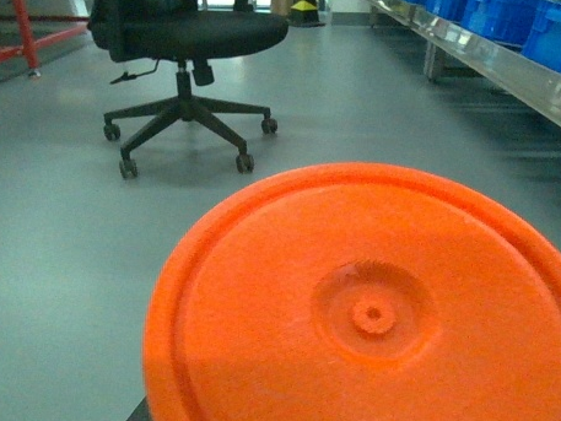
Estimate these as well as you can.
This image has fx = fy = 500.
How far does the camera sit from the round orange capacitor at (382, 350) in millimeters? Reply in plain English.
It's roughly 63 millimeters from the lens.
Distance from pixel (241, 198) to the round orange capacitor at (382, 350) in millimeters? Reply in plain English.
The distance is about 28 millimeters.
Find the depth of pixel (241, 198). (in millimeters) Reply in plain English.
Looks like 69 millimeters.
Tell me how far into the scene pixel (420, 332) sits, measured from the camera. (in millimeters) Reply in plain English.
Roughly 63 millimeters.
